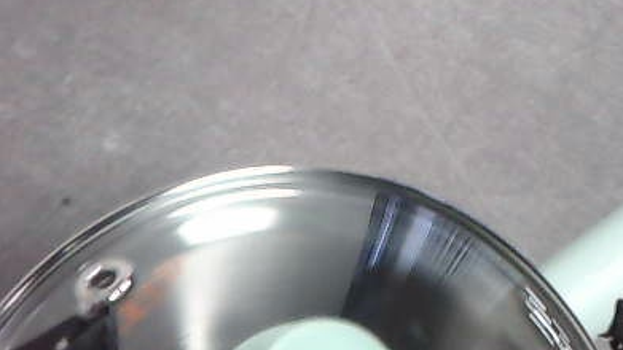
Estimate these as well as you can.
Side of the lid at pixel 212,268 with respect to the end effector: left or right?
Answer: Left.
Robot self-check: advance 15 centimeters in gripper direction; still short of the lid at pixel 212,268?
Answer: No.
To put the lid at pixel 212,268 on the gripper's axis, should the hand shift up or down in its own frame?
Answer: Down.
